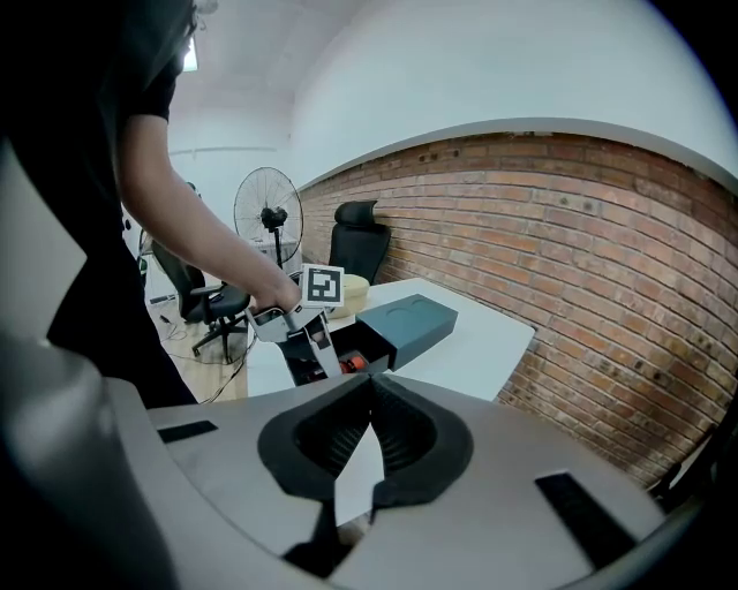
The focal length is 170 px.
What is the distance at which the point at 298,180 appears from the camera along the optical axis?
2041 mm

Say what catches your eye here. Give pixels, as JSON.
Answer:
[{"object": "fan", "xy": [269, 214]}]

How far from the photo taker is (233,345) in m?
1.370

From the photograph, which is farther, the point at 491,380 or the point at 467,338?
the point at 467,338

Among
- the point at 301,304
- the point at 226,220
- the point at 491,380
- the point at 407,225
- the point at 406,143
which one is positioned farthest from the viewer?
the point at 226,220

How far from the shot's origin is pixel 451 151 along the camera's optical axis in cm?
63.9

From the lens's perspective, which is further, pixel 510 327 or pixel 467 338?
pixel 510 327

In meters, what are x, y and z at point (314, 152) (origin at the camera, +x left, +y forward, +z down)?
(0.585, 1.504, -1.455)

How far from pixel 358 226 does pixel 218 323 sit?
1.596 m

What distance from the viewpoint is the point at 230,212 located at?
2.086m

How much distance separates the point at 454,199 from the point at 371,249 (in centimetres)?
53.0

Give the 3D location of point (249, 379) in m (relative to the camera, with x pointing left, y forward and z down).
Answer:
(0.251, 0.299, 0.185)

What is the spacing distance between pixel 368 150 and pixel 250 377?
1.202 m

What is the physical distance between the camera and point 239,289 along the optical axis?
1.391 m

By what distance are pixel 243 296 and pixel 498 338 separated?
5.496 feet

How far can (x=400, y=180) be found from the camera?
92.0 centimetres

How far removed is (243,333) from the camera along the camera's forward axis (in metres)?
1.546

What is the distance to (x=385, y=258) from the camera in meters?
1.162
